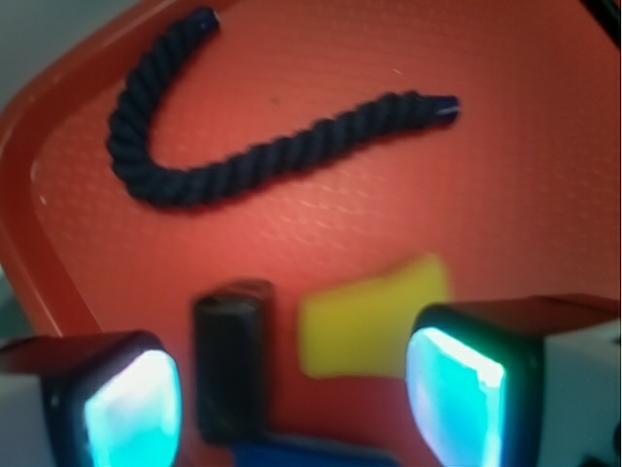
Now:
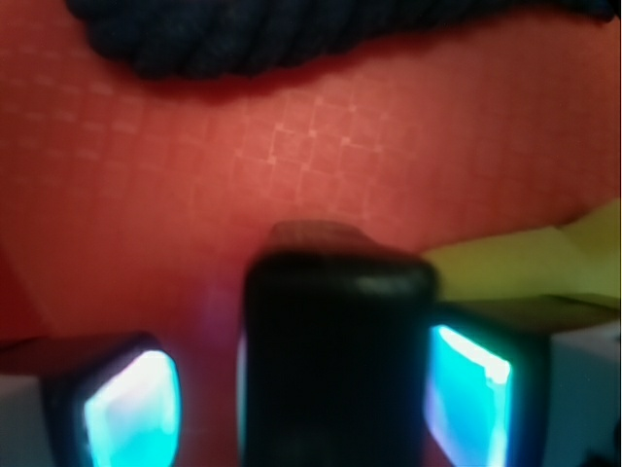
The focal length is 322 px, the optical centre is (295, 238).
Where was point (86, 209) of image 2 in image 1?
[128, 275]
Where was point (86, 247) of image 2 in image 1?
[127, 296]
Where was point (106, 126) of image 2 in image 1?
[138, 232]
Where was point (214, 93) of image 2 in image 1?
[194, 213]
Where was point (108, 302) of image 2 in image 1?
[138, 325]
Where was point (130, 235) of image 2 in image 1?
[151, 289]
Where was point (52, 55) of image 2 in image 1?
[108, 193]
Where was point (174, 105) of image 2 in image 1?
[174, 220]
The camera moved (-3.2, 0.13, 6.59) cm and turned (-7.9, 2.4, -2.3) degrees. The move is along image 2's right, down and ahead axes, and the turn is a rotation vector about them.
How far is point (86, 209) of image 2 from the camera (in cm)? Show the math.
In image 1: (128, 275)
Lens distortion: too large to triangulate
Estimated depth ≈ 7.5 cm
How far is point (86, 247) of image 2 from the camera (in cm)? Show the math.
In image 1: (127, 296)
Lens distortion: too large to triangulate
Estimated depth ≈ 7.6 cm
